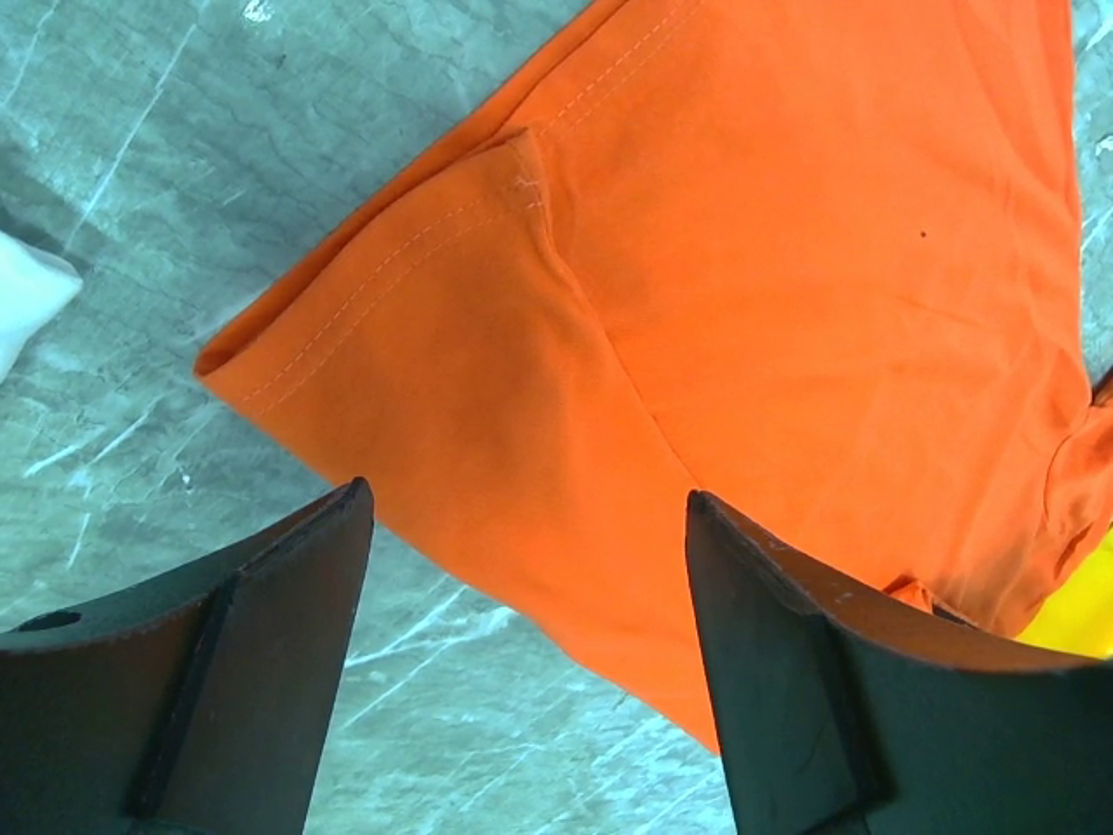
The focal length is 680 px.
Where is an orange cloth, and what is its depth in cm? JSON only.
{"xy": [743, 251], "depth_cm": 25.7}
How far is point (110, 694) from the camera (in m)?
0.064
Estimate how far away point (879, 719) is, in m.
0.061
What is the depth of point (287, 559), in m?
0.104
